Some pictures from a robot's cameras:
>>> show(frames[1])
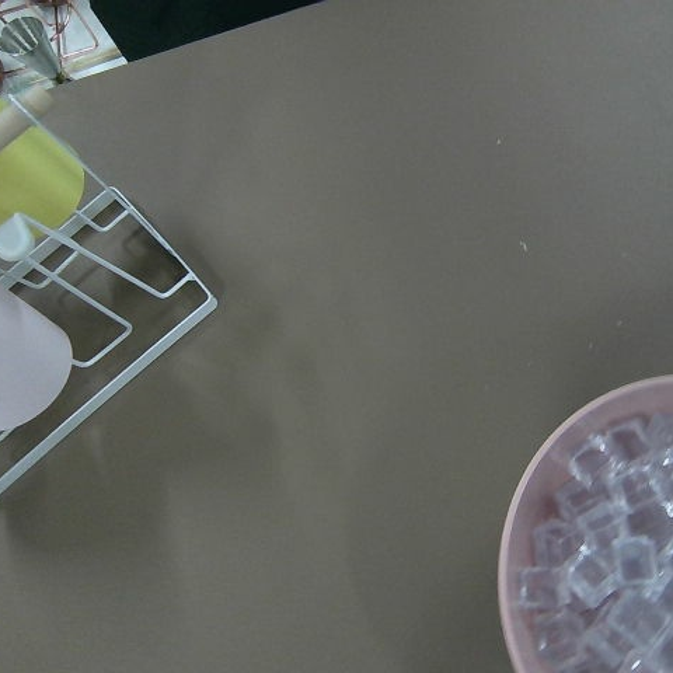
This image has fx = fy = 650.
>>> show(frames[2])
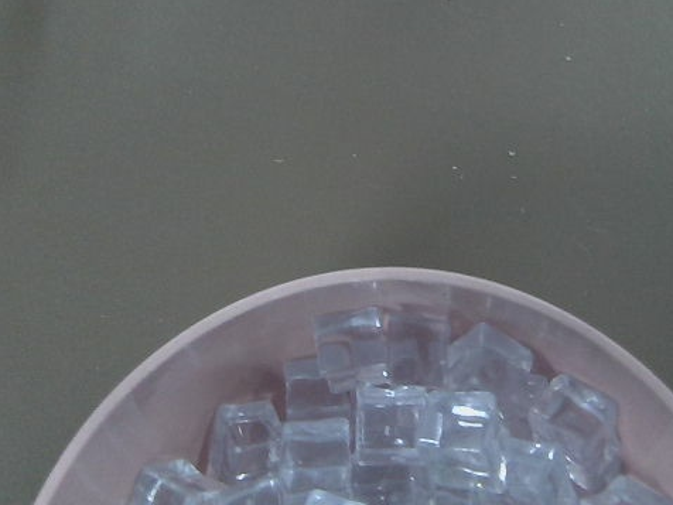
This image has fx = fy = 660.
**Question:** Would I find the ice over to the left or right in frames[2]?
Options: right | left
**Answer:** right

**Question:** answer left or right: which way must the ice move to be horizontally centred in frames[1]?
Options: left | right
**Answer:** left

